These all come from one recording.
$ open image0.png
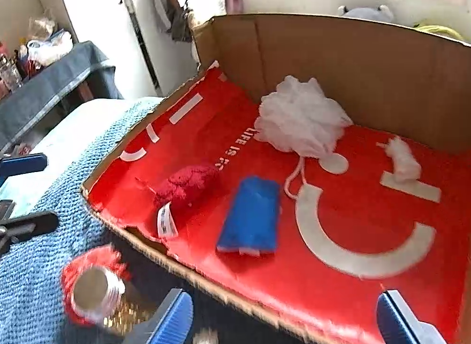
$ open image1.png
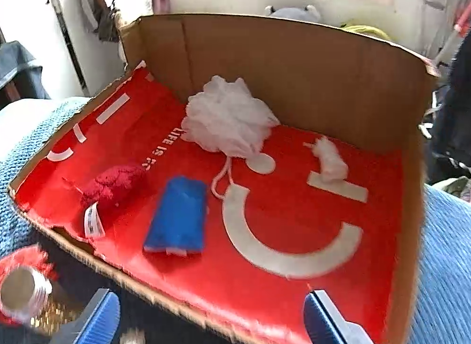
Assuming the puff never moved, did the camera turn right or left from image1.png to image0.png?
left
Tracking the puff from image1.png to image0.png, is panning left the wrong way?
yes
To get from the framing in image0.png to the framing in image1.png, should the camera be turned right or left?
right
